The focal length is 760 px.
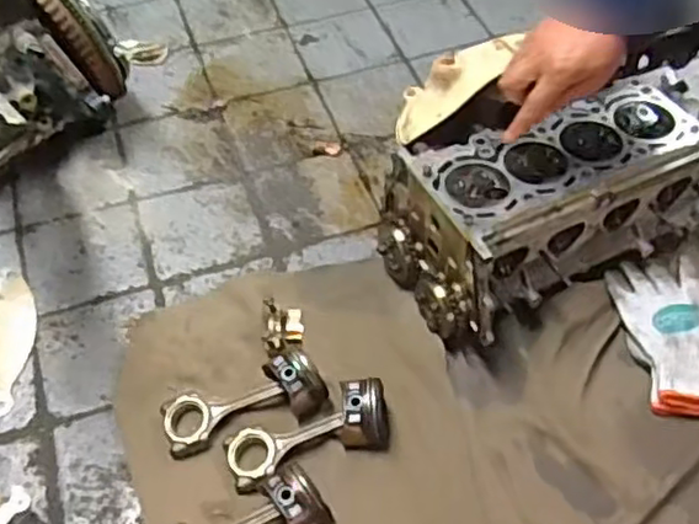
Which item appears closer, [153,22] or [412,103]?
[412,103]

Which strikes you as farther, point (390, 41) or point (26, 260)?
point (390, 41)

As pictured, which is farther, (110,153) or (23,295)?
(110,153)

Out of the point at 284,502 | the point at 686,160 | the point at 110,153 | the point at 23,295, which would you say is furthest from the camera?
the point at 110,153

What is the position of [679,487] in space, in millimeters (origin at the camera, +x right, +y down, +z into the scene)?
(334, 229, 763)

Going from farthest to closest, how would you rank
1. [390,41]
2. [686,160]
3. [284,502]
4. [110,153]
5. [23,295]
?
[390,41] → [110,153] → [23,295] → [686,160] → [284,502]

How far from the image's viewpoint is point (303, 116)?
1088 millimetres

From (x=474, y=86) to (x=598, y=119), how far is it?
144mm

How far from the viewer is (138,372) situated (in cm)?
83.4

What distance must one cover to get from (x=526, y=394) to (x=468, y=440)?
0.088 metres

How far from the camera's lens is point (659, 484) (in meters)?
0.763

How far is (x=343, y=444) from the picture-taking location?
775 mm

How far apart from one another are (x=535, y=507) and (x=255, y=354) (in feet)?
1.129

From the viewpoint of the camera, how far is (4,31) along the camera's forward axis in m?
0.885

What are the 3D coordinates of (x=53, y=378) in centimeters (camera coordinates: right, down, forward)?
(-33.3, 13.1, 84.5)

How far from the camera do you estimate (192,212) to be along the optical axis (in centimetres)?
99.2

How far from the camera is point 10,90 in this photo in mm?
914

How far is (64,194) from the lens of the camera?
0.999 meters

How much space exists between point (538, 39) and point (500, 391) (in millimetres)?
364

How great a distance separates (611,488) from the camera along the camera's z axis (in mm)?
763

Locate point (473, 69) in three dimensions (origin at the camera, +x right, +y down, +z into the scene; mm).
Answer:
(133, -206, 828)

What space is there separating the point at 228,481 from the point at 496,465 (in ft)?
0.905

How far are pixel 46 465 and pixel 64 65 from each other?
1.587 ft
